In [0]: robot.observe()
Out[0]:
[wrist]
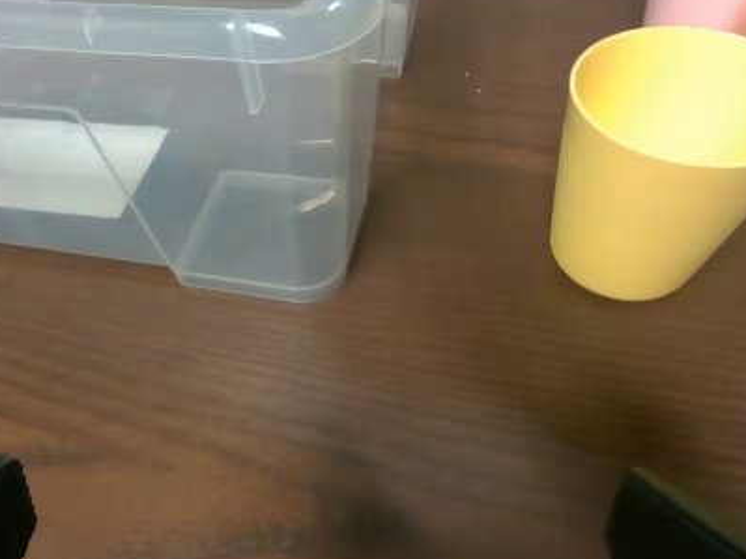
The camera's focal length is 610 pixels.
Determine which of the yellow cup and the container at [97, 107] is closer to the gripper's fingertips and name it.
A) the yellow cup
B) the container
B
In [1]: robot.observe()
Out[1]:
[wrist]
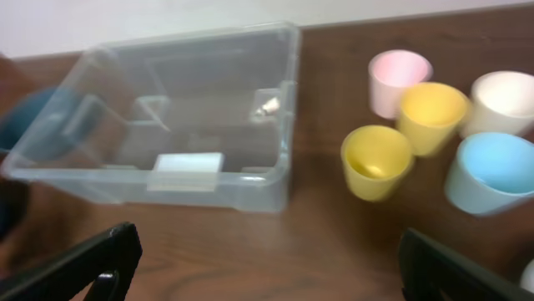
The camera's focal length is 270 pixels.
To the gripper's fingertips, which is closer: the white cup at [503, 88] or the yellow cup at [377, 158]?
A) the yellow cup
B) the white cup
A
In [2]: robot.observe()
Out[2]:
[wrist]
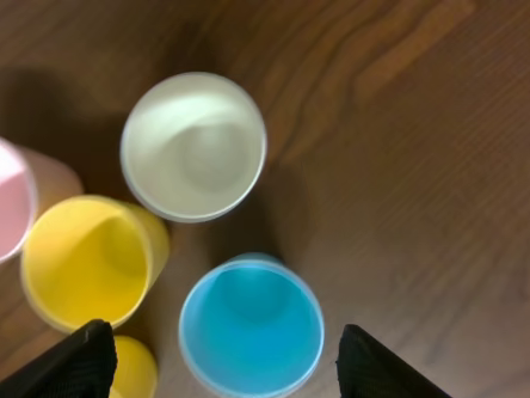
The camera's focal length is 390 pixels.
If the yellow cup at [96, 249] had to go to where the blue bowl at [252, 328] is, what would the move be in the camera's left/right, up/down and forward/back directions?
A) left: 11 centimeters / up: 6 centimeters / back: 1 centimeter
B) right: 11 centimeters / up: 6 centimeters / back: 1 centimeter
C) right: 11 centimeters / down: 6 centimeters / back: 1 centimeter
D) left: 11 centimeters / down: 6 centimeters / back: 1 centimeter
C
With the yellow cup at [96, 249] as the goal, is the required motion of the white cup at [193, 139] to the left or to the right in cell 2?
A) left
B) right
A
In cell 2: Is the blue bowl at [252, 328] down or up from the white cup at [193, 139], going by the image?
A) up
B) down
B
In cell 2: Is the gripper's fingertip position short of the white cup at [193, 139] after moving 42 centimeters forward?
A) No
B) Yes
A
